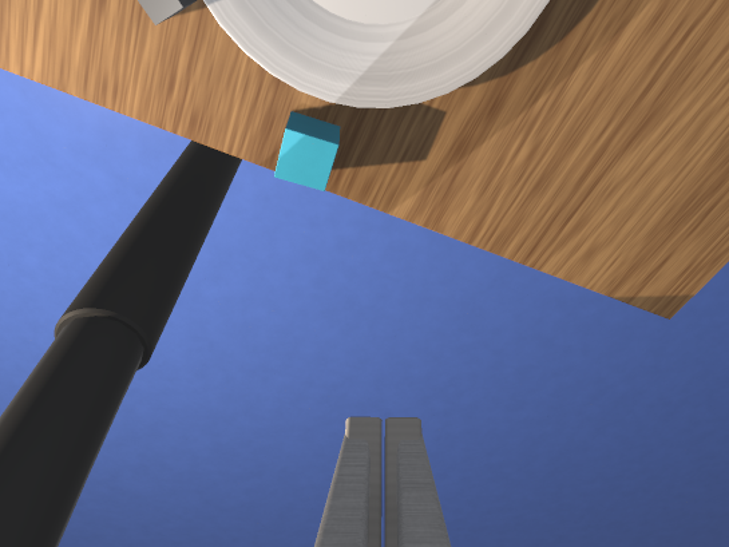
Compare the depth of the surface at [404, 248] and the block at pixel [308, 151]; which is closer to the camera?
The closer one is the block at pixel [308, 151].
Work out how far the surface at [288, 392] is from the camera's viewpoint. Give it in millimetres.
About 1789 millimetres from the camera.
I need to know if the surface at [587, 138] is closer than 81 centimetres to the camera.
yep
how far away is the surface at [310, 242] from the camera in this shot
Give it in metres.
Somewhere near 1.42 metres.
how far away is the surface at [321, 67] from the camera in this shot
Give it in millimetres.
Maybe 342 millimetres.
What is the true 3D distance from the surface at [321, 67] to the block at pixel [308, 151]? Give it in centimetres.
Roughly 6 centimetres.
